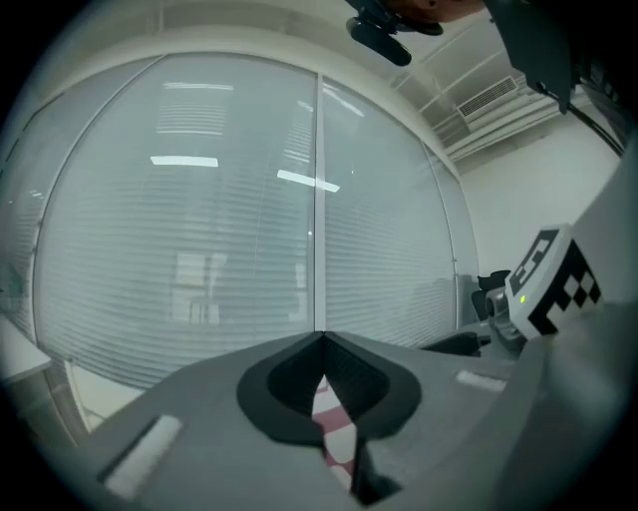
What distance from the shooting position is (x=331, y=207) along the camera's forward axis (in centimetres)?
46.4

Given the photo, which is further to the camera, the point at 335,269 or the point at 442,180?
the point at 442,180

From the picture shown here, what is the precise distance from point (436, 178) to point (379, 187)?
0.850 metres

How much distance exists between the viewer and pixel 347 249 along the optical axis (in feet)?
1.525

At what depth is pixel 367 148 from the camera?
60.9 cm

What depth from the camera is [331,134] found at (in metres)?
0.526

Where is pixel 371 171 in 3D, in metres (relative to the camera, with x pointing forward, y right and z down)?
(0.585, 0.222, -0.368)

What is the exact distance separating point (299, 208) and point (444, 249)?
36.28 inches

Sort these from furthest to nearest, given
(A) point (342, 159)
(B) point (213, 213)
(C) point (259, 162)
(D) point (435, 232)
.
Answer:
1. (D) point (435, 232)
2. (A) point (342, 159)
3. (C) point (259, 162)
4. (B) point (213, 213)

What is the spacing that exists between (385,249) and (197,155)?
679mm

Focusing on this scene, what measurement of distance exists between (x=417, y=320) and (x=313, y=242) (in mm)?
580

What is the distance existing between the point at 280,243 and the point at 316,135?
0.451 m

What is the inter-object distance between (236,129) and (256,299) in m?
0.520

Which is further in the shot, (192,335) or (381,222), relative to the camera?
(381,222)

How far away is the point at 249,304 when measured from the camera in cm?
31.9

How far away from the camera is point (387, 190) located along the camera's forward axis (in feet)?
1.996

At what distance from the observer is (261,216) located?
1.196ft

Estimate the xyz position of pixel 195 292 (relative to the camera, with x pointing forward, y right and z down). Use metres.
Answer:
(0.270, -0.272, 0.081)

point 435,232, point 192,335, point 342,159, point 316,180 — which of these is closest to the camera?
point 192,335

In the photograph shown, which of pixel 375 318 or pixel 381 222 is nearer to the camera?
pixel 375 318

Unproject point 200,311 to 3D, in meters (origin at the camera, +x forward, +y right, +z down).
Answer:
(0.268, -0.261, 0.123)

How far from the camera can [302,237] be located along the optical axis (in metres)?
0.406

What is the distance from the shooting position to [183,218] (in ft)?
0.909
